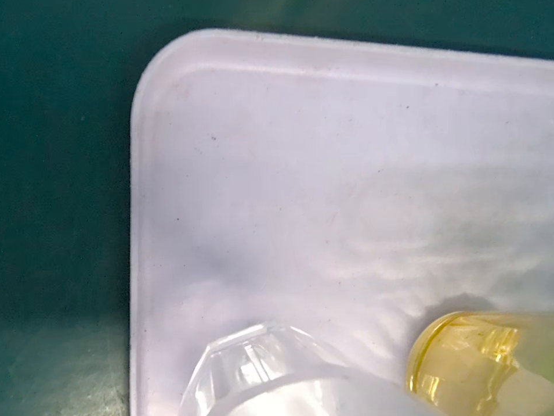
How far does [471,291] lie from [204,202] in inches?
5.70

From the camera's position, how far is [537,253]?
244 millimetres

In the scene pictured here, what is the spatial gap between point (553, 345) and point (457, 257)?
0.06 m

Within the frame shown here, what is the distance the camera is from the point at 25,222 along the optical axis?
14.0cm

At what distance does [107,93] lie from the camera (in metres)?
0.16

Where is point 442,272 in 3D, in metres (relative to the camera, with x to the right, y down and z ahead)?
(0.077, 0.032, 0.221)

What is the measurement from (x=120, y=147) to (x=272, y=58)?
0.244 ft

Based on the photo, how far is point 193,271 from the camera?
6.56 inches

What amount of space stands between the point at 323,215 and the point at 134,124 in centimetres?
9.3

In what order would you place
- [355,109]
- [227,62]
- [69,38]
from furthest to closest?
[355,109]
[227,62]
[69,38]

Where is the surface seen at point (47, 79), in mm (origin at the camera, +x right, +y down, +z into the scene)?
(-91, -49, 148)

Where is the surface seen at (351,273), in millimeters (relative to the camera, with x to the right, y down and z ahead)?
(33, 30, 200)

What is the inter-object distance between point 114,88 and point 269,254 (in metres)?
0.09

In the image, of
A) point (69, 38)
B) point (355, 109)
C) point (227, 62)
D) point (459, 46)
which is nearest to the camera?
point (69, 38)

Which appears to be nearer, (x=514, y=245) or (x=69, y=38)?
(x=69, y=38)

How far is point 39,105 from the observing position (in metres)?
0.15

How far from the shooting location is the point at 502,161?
0.769 feet

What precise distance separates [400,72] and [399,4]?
0.03m

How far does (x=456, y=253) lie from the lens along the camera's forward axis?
224 millimetres

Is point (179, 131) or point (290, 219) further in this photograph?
point (290, 219)

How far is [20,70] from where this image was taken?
0.471 ft

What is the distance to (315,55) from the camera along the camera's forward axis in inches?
7.59

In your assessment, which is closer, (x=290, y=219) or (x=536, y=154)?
(x=290, y=219)
